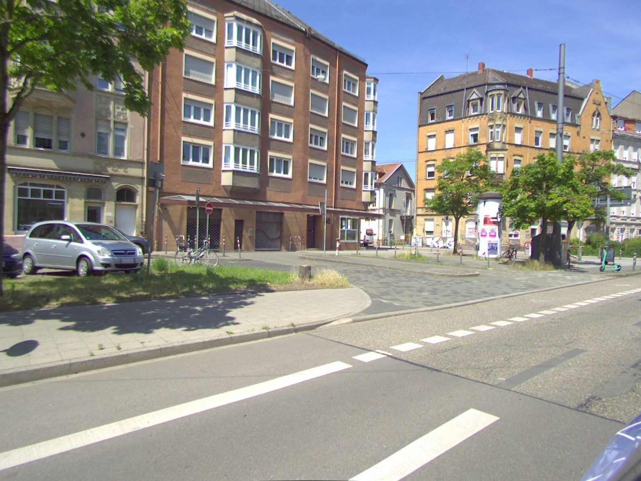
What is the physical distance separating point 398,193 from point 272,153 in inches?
1234

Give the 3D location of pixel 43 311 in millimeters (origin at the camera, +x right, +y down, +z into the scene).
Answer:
(-4477, 1104, 6313)

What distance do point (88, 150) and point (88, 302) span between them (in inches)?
709

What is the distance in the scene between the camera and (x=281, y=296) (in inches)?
354

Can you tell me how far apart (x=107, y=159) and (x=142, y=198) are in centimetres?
276

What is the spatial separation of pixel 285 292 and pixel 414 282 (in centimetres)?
527

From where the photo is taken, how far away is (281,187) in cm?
2981

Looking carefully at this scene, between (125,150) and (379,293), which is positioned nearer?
(379,293)

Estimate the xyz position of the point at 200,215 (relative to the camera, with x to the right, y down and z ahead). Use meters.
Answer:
(-8.00, -1.61, 26.33)

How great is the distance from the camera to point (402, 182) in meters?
57.8

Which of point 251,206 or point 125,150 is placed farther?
point 251,206

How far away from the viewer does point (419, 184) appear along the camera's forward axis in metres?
50.8

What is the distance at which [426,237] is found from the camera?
50.1 m

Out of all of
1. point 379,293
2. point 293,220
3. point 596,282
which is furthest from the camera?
point 293,220

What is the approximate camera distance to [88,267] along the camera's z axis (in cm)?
1058

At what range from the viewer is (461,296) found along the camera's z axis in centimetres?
1064

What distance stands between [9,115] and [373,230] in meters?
47.5

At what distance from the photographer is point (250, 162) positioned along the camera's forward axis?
28.0m

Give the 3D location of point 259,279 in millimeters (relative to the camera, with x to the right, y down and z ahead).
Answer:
(-1701, 1052, 11006)

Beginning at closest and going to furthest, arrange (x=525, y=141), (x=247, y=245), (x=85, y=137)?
(x=85, y=137)
(x=247, y=245)
(x=525, y=141)

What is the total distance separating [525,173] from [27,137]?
84.9 feet

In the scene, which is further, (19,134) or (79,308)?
(19,134)

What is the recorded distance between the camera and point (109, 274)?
1040 centimetres
